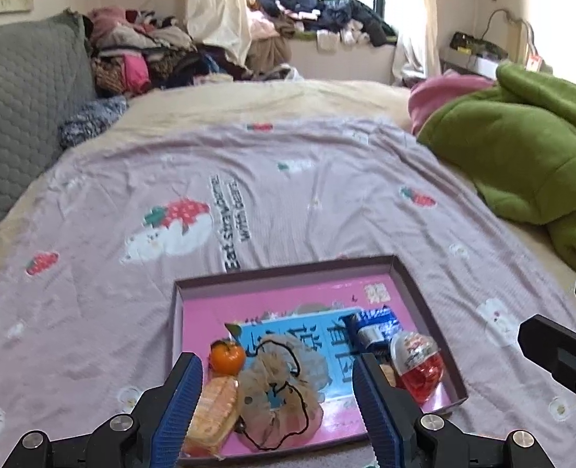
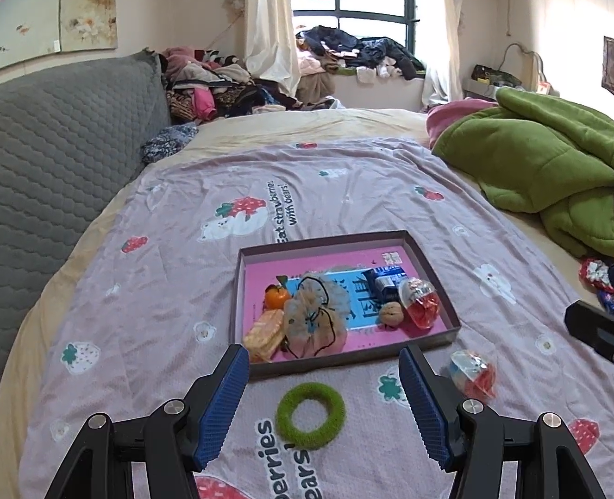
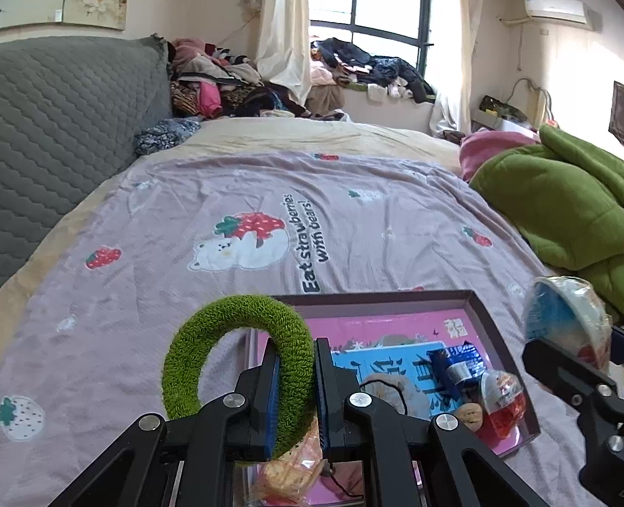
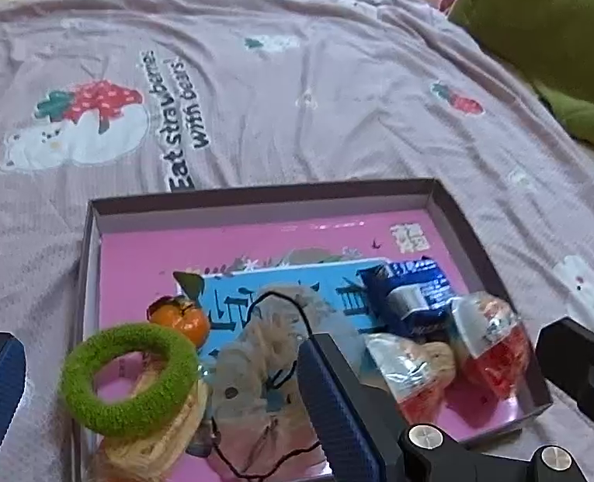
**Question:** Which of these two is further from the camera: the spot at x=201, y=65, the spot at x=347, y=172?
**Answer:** spot at x=201, y=65

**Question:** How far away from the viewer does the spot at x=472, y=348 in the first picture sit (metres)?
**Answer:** 0.337

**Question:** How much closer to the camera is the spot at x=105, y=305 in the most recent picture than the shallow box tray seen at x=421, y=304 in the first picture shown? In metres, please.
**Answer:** 0.056

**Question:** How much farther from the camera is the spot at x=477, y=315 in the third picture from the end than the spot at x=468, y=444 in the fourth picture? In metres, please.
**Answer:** 0.098

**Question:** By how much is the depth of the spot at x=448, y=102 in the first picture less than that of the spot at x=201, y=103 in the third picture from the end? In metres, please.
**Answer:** 0.812

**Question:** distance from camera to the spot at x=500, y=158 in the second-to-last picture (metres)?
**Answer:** 0.604

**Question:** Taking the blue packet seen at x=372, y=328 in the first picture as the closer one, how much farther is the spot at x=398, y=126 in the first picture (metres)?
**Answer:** 0.615

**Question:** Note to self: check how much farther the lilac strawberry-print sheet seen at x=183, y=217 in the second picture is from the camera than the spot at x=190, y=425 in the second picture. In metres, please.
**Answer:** 0.562

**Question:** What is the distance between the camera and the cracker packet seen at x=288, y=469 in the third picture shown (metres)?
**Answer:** 0.158

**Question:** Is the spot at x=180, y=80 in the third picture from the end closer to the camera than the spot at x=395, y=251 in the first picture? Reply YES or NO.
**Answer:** NO.

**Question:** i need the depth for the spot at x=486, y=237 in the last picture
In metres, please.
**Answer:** 0.426

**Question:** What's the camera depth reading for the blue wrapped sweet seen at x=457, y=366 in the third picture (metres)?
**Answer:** 0.249

